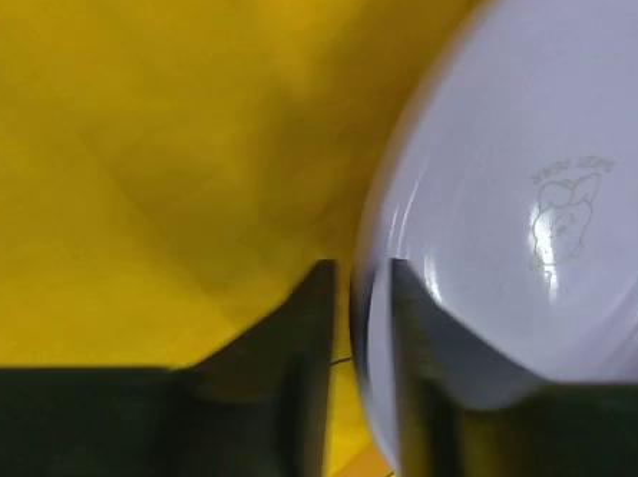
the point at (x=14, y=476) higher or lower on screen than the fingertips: lower
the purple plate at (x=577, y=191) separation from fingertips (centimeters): 8.2
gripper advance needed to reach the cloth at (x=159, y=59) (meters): 0.013
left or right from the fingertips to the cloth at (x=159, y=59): left
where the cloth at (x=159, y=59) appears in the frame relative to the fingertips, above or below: above
